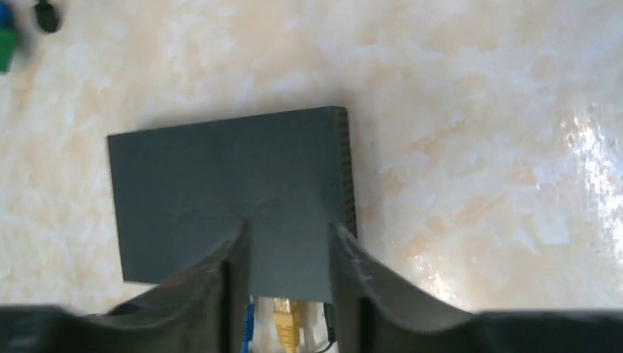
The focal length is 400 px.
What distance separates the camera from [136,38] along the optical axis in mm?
267

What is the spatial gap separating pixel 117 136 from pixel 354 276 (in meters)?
0.214

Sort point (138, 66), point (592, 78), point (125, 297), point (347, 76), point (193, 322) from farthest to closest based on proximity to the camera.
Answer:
1. point (125, 297)
2. point (138, 66)
3. point (347, 76)
4. point (592, 78)
5. point (193, 322)

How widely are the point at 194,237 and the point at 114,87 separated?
0.133 metres

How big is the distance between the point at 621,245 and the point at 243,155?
0.591ft

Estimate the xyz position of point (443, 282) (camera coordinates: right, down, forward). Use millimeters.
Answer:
(67, 54, 203)

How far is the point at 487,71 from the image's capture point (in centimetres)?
18.5

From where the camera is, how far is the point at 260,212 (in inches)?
8.37

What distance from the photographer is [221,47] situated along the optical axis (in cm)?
24.0

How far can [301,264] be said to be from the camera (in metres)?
0.207

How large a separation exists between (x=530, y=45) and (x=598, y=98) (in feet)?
0.118

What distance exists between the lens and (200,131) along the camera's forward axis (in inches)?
8.78

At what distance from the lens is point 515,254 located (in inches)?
7.41

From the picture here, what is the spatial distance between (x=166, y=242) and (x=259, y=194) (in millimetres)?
76

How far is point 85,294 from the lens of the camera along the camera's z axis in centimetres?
31.7

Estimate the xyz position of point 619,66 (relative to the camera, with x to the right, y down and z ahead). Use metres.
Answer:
(0.128, -0.046, 0.165)

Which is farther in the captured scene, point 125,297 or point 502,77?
point 125,297

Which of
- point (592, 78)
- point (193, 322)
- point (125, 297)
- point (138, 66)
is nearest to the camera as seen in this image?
point (193, 322)

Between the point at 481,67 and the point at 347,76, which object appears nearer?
the point at 481,67

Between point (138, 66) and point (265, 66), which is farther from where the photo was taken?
point (138, 66)

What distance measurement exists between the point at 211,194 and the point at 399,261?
0.362ft

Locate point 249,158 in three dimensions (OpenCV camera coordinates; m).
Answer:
(-0.034, -0.010, 0.212)

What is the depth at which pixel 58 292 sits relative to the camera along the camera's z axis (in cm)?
33.1
